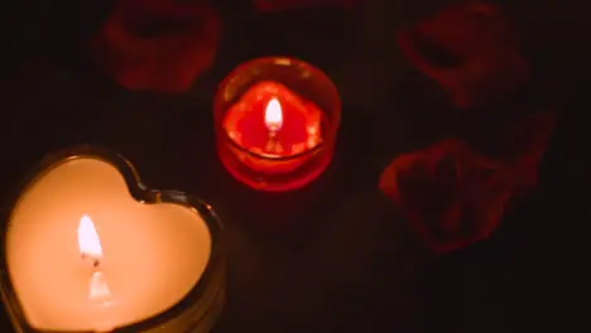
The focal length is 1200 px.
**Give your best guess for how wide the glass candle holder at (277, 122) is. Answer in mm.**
Just about 51 mm.

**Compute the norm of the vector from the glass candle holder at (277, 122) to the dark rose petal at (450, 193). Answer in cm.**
~7.6 cm

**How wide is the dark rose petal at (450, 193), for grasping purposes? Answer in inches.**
I'd say 2.0 in.

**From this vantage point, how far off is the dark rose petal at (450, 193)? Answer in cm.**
The depth is 48.6 cm.

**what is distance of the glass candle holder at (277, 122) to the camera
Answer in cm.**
The depth is 48.3 cm.

